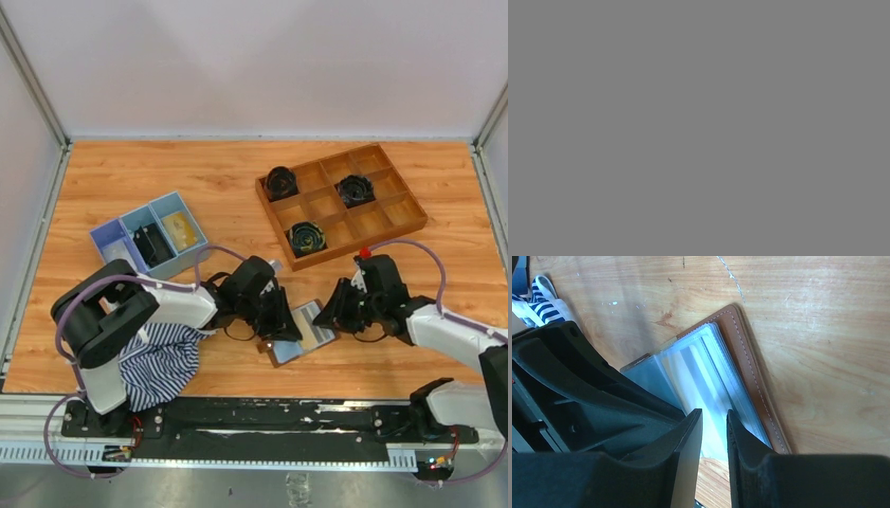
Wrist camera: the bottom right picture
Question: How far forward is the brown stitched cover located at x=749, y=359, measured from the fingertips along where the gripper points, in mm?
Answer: 15 mm

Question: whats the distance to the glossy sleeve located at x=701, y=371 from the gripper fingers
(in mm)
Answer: 30 mm

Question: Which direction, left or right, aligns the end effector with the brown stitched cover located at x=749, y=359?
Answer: Right

